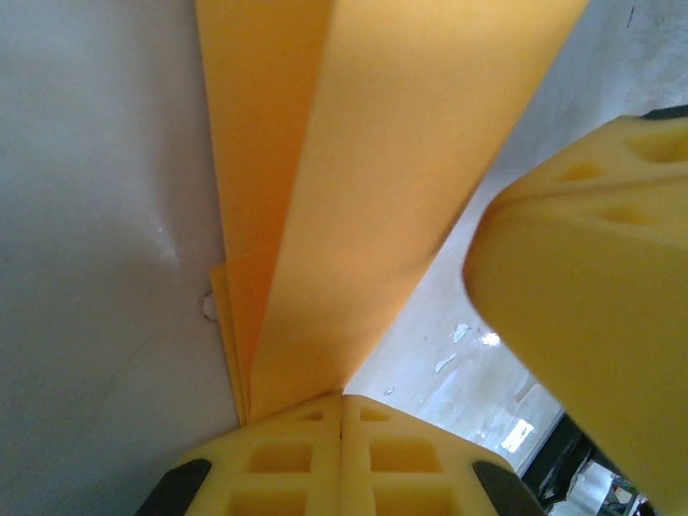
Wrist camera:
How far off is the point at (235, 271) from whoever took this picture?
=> Roughly 0.061m.
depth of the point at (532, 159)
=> Looks like 0.124m.
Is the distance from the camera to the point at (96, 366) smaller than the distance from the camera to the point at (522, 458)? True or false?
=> true
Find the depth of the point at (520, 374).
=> 0.183m from the camera.
